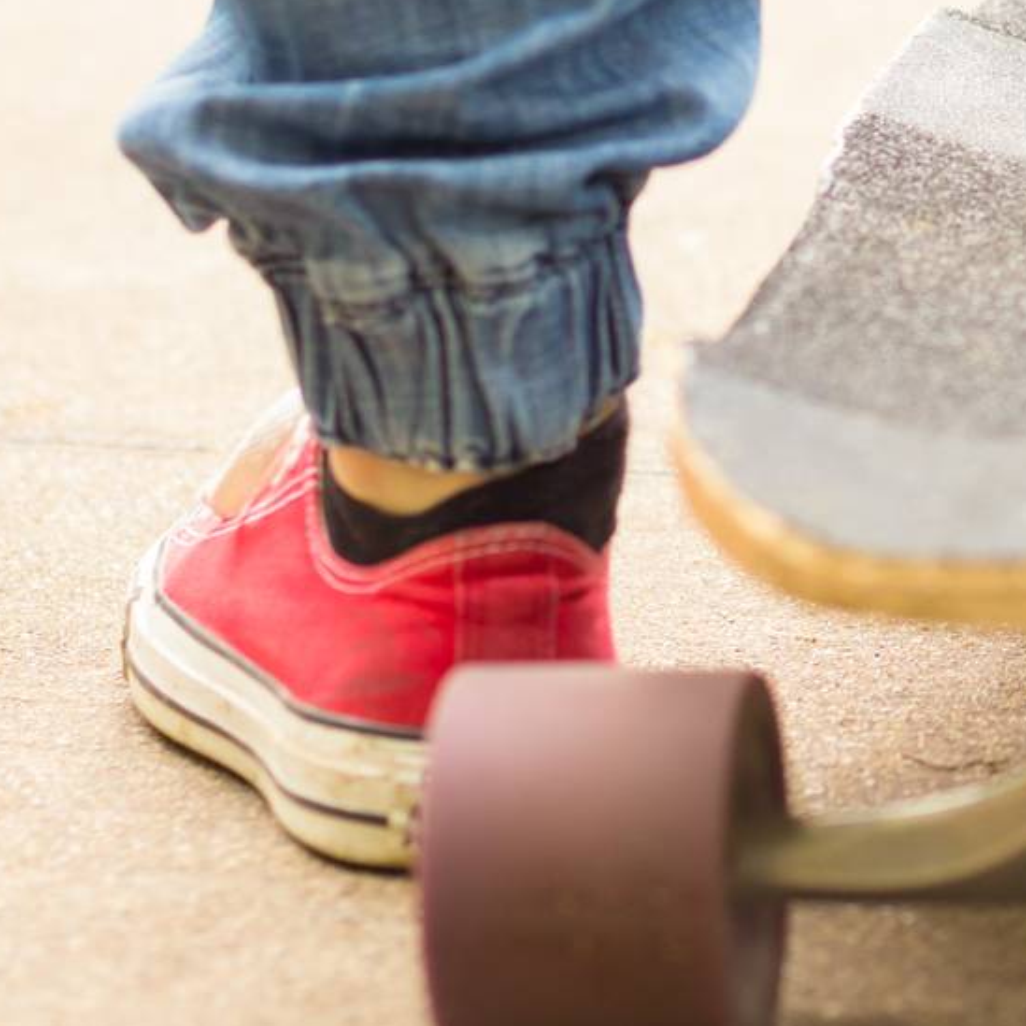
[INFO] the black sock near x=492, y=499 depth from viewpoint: 107.4 centimeters
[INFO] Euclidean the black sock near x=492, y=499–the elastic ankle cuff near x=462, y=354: 5.4 centimeters
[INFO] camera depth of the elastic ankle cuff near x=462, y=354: 103.0 centimeters
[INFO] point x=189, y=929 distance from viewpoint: 104.5 centimeters
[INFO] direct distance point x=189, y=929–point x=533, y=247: 14.2 centimeters
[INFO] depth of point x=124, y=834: 108.6 centimeters
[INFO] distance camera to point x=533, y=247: 102.0 centimeters
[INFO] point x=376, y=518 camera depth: 107.8 centimeters
